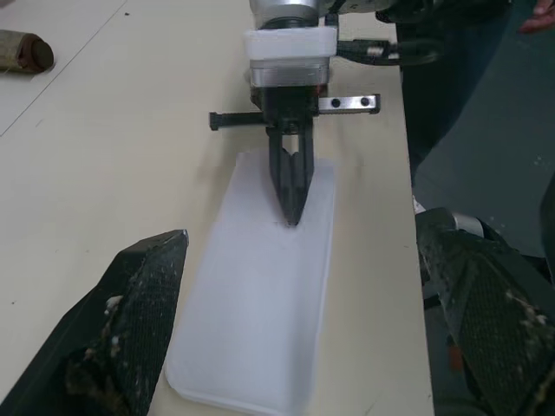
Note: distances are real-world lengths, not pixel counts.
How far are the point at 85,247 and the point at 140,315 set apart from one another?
0.740 ft

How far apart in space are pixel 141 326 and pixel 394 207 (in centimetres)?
26.3

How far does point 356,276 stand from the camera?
25.8cm

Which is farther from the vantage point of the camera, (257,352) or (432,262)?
(257,352)

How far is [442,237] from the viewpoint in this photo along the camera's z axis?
0.089m

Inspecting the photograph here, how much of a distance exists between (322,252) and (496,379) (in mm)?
199

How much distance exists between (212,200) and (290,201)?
68 mm

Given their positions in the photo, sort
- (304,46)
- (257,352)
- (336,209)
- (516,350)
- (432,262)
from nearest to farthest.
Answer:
(516,350) → (432,262) → (304,46) → (257,352) → (336,209)

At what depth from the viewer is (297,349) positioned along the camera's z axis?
0.744 ft

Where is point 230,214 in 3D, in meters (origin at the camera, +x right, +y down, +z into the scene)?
(-0.038, 0.004, 0.279)

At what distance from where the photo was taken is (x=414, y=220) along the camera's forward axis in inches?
11.43

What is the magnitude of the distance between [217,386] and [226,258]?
0.285 ft

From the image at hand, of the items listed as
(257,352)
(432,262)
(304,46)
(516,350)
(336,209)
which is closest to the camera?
(516,350)

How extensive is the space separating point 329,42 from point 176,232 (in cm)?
13.6

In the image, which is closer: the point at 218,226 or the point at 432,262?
the point at 432,262

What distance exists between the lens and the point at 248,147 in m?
0.322

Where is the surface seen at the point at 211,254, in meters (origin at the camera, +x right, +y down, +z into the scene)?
(-0.050, 0.034, 0.259)

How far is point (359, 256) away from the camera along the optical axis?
0.267 metres

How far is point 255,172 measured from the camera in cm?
30.5

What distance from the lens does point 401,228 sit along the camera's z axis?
285 mm

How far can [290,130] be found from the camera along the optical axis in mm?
234

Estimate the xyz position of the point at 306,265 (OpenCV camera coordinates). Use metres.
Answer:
(0.022, 0.042, 0.259)

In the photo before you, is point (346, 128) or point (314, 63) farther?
point (346, 128)
